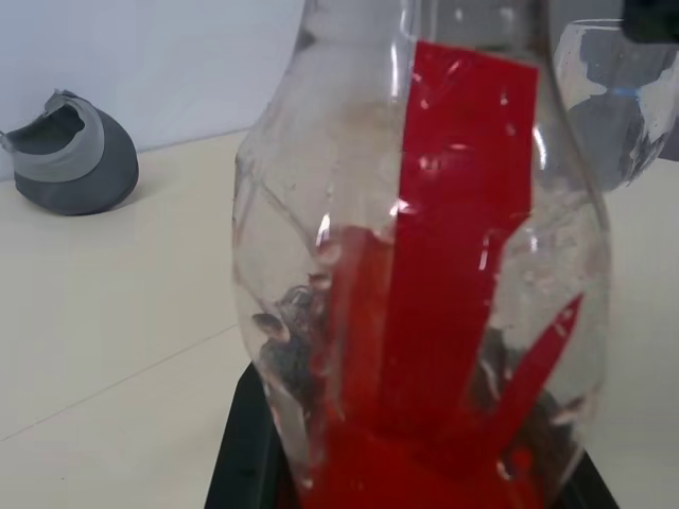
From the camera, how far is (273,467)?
0.06 m

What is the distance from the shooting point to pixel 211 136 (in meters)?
0.64

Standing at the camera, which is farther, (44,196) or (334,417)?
(44,196)

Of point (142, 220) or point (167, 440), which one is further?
point (142, 220)

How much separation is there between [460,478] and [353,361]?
23 millimetres

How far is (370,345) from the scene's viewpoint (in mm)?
102

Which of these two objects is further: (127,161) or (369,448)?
(127,161)

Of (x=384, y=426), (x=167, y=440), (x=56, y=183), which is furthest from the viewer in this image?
(x=56, y=183)

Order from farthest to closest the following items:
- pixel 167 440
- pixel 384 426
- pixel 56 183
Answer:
pixel 56 183 > pixel 167 440 > pixel 384 426

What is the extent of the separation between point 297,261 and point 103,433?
5.55 inches

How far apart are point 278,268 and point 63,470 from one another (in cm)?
14.3

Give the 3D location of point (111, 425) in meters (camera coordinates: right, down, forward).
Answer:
(-0.121, 0.090, 0.219)

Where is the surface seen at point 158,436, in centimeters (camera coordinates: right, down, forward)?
(-9.4, 9.4, 21.4)

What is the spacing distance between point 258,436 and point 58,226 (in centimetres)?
42.3

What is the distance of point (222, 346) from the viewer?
26.8 centimetres

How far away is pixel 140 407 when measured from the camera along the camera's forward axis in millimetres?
228

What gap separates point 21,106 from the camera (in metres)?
0.47

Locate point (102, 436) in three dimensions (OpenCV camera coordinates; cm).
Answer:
(-12.3, 9.4, 21.4)

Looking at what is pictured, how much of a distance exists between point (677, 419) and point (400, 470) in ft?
0.81

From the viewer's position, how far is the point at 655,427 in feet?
0.72

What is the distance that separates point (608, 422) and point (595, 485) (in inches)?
7.41

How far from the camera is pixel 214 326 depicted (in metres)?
0.28

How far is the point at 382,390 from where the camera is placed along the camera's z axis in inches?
2.49
